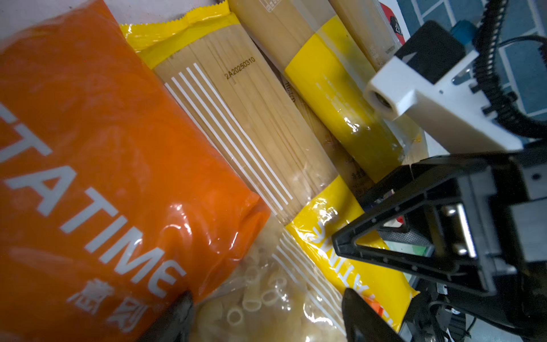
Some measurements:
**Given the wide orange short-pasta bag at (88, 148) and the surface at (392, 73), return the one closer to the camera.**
Going with the wide orange short-pasta bag at (88, 148).

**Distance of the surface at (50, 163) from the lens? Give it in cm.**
About 7.2 cm.

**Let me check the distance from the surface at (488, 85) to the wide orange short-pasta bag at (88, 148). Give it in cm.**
It comes to 19.2 cm.

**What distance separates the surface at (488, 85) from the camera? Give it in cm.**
The depth is 10.0 cm.

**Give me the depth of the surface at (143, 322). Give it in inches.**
3.2 in.

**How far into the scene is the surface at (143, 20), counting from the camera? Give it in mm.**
About 138 mm.

